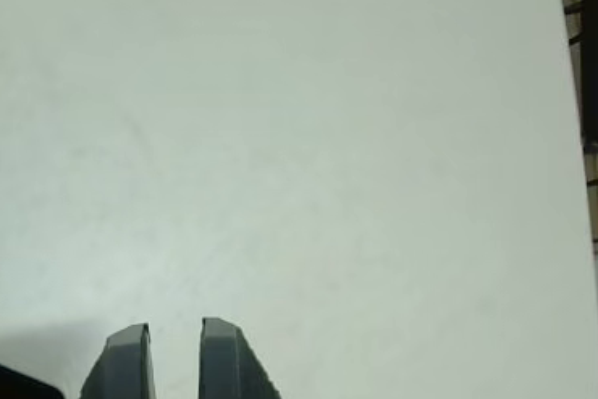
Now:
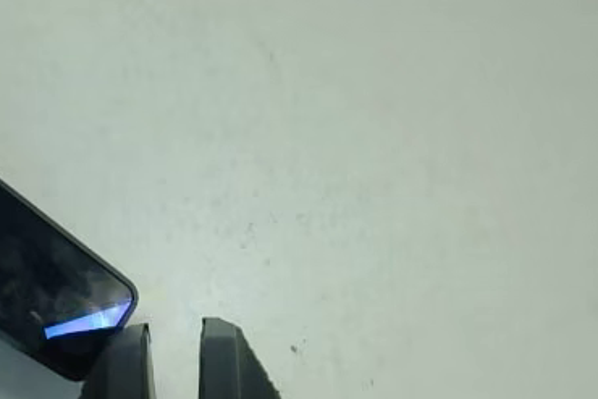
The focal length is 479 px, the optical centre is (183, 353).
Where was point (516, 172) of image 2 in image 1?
[397, 197]
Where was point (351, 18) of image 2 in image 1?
[222, 72]
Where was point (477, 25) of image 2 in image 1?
[350, 58]
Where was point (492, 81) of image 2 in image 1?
[368, 113]
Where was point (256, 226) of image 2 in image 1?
[144, 299]
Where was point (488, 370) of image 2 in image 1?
[385, 387]
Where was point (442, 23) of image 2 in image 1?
[315, 62]
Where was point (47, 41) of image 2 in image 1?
out of view
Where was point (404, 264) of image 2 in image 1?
[297, 305]
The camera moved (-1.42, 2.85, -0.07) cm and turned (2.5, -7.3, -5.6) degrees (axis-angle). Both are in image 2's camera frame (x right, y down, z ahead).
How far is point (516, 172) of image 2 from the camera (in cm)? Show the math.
Match in image 1: (397, 197)
Lens distortion: small
With the camera's turn undone = (397, 197) rotated by (-2.5, 7.3, 5.6) degrees = (486, 235)
Parallax in y = 235 - 172 = 63 px
Pixels from centre = 235 - 353 = -118 px
Depth = (focal length * move down - pixels from centre * move ahead) / parallax = (479 * 2.85 - (-118) * (-0.07)) / 63 = (1365.15 - 8.26) / 63 = 1356.89 / 63 = 21.5 cm
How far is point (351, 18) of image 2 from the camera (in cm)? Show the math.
Match in image 1: (222, 72)
Lens distortion: small
With the camera's turn undone = (222, 72) rotated by (-2.5, 7.3, 5.6) degrees = (309, 102)
Parallax in y = 102 - 18 = 84 px
Pixels from centre = 102 - 353 = -251 px
Depth = (focal length * move down - pixels from centre * move ahead) / parallax = (479 * 2.85 - (-251) * (-0.07)) / 84 = (1365.15 - 17.57) / 84 = 1347.58 / 84 = 16.0 cm
